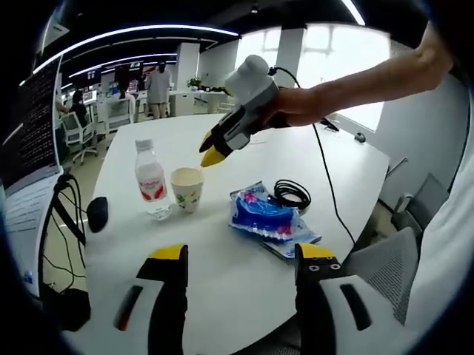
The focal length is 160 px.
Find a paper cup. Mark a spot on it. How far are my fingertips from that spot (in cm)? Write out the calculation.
Where the fingertips would meet: at (238, 236), depth ≈ 12.4 cm
Paper cup: at (187, 179), depth ≈ 31.7 cm
Ahead = object depth - fingertip depth = 31.7 - 12.4 = 19.3 cm
Right of the fingertips ≈ -11.3 cm
Down from the fingertips ≈ -4.5 cm
Distance = sqrt(ahead^2 + right^2 + down^2) = sqrt(19.3^2 + (-11.3)^2 + (-4.5)^2) = 22.8 cm
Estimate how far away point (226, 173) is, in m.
0.479
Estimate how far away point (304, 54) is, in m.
2.223
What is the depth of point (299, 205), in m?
0.362
